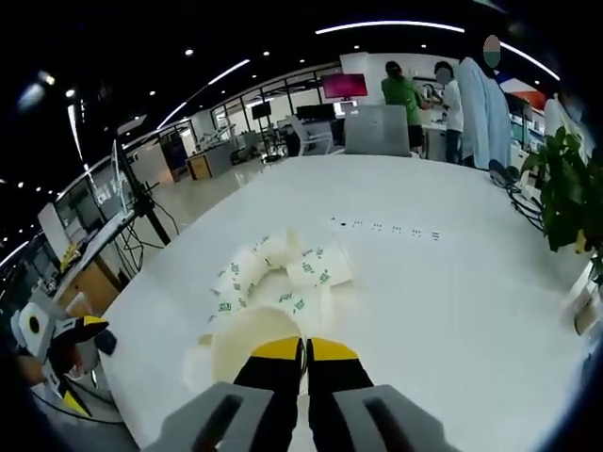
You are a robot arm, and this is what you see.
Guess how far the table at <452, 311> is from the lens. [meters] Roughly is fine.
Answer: approx. 0.21 meters
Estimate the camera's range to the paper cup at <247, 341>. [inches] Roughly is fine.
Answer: approx. 5 inches
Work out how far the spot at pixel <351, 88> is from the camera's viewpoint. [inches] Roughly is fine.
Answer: approx. 81 inches
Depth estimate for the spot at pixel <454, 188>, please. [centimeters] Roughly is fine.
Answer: approx. 47 centimeters
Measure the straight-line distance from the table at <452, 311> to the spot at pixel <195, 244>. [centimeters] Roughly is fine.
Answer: approx. 60 centimeters
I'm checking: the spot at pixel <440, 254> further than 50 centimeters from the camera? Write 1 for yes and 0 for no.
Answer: 0
